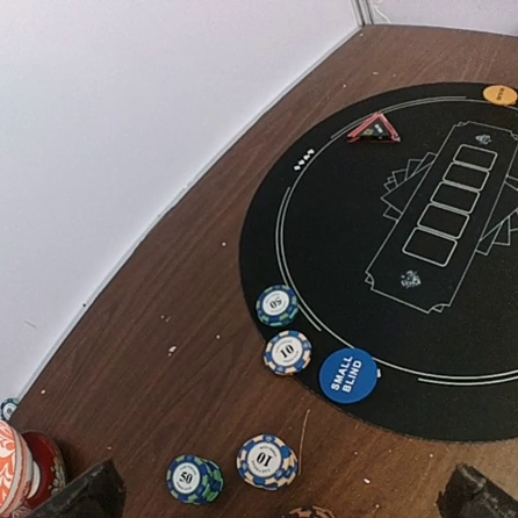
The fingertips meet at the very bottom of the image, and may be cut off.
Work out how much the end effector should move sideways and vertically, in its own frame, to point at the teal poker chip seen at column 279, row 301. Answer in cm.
left by 0.3 centimeters, down by 7.5 centimeters

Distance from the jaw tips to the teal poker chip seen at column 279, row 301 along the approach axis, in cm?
26.9 centimeters

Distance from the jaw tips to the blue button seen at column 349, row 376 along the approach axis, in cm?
19.2 centimeters

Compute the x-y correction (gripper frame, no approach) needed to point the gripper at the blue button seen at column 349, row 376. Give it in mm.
right by 55 millimeters, down by 105 millimeters

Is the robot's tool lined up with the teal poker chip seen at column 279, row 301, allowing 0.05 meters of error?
nope

